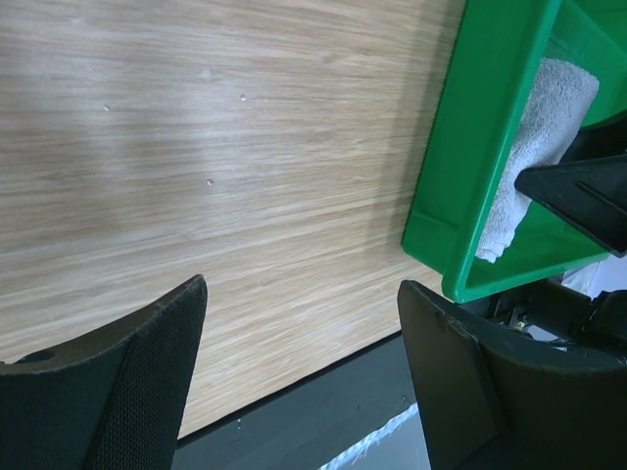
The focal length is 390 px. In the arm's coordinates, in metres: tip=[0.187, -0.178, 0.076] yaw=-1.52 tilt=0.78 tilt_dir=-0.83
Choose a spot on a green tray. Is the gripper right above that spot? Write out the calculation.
Green tray: pixel (506, 36)
Going straight down, the gripper lands at: (226, 230)
Offset right in the image ≈ 0.167 m
Offset up in the image ≈ 0.097 m
Image right, in the arm's axes = (cos(yaw), sin(yaw)) = (cos(-1.52), sin(-1.52)) = (0.051, -0.999)
Image up, in the arm's axes = (-sin(yaw), cos(yaw)) = (0.999, 0.051)
Move = offset right × image right + offset up × image up = 0.167 × (0.051, -0.999) + 0.097 × (0.999, 0.051) = (0.105, -0.162) m
Goal = tip + move = (0.187, -0.178) + (0.105, -0.162) = (0.292, -0.340) m
Length of the move = √(0.105² + (-0.162)²) = 0.193 m
Lined up (within 0.02 m)? 0.193 ≥ 0.02, so no
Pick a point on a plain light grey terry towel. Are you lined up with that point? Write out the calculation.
Plain light grey terry towel: pixel (564, 90)
Going straight down, the gripper lands at: (226, 230)
Offset right in the image ≈ 0.217 m
Offset up in the image ≈ 0.066 m
Image right, in the arm's axes = (cos(yaw), sin(yaw)) = (cos(-1.52), sin(-1.52)) = (0.051, -0.999)
Image up, in the arm's axes = (-sin(yaw), cos(yaw)) = (0.999, 0.051)
Move = offset right × image right + offset up × image up = 0.217 × (0.051, -0.999) + 0.066 × (0.999, 0.051) = (0.077, -0.213) m
Goal = tip + move = (0.187, -0.178) + (0.077, -0.213) = (0.264, -0.391) m
Length of the move = √(0.077² + (-0.213)²) = 0.226 m
Lined up (within 0.02 m)? 0.226 ≥ 0.02, so no
